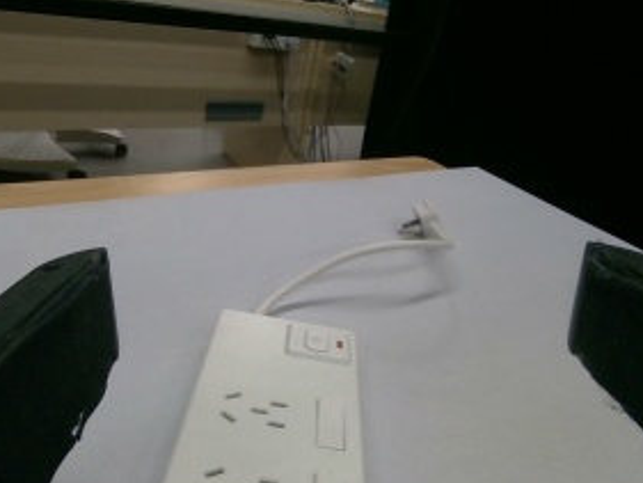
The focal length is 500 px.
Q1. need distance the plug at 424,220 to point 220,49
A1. Somewhere around 1193 millimetres.

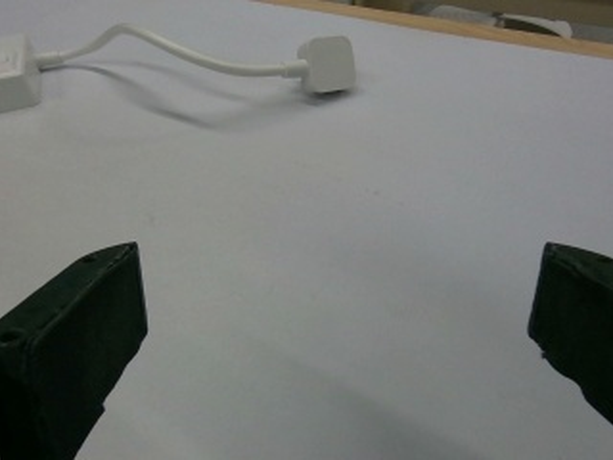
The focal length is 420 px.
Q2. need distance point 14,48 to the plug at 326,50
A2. Somewhere around 239 millimetres.

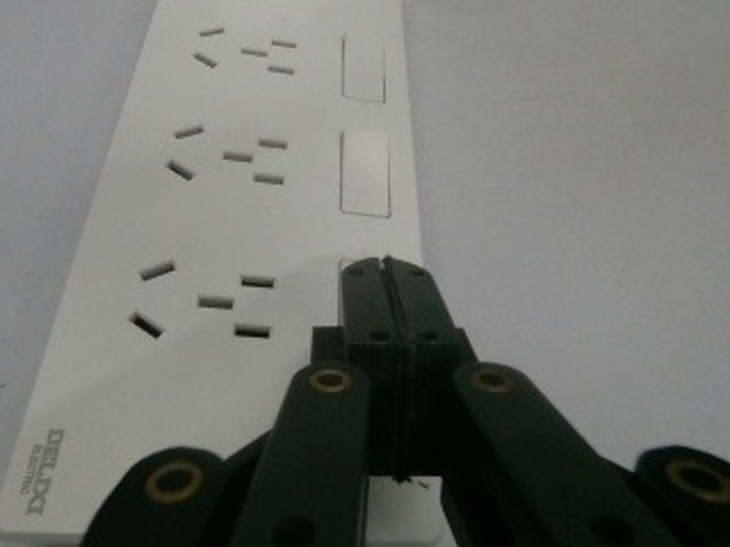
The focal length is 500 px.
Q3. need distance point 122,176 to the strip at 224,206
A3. Somewhere around 28 millimetres.

